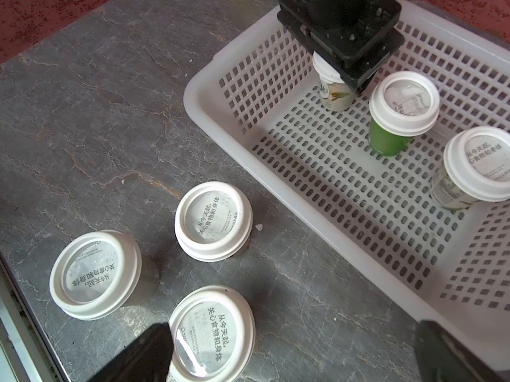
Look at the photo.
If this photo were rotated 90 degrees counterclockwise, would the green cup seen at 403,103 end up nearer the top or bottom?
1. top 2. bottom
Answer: 1. top
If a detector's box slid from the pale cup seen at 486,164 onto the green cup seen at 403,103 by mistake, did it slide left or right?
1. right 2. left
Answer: 2. left
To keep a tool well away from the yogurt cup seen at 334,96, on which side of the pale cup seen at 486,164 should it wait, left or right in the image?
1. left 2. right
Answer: 2. right
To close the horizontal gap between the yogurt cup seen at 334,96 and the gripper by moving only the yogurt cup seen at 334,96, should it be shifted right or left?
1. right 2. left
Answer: 2. left
